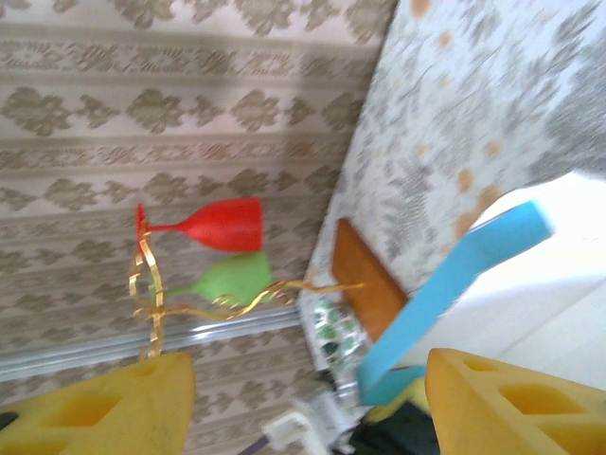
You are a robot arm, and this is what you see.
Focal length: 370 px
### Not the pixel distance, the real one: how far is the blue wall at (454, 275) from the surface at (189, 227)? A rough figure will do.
Roughly 41cm.

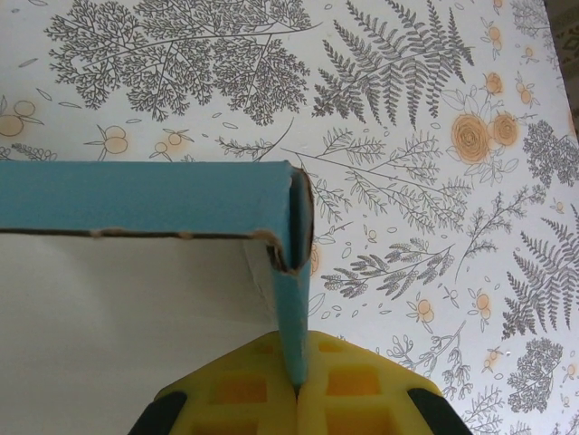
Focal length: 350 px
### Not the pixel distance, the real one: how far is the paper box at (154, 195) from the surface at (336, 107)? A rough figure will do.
Roughly 20cm.

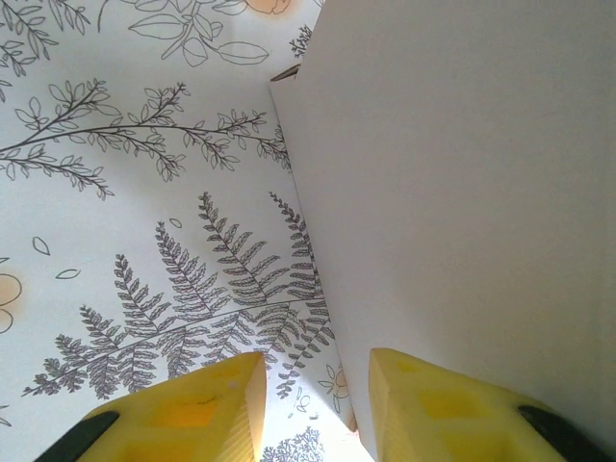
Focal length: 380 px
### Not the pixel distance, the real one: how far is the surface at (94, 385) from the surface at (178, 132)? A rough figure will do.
Roughly 10cm.

